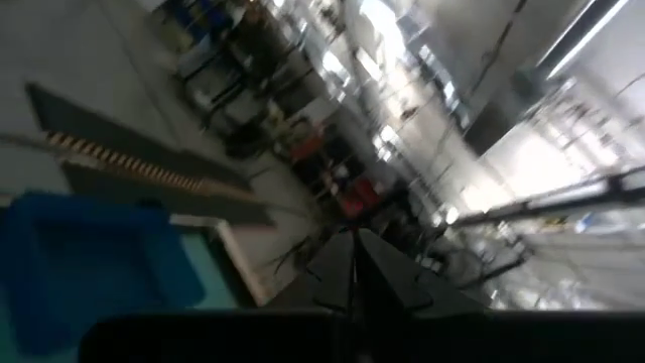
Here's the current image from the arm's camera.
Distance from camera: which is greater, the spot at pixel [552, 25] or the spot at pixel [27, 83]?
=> the spot at pixel [552, 25]
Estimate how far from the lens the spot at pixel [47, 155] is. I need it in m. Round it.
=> around 1.6 m
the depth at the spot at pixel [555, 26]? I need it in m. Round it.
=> around 2.4 m
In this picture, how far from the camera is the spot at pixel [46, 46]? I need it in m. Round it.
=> around 2.2 m
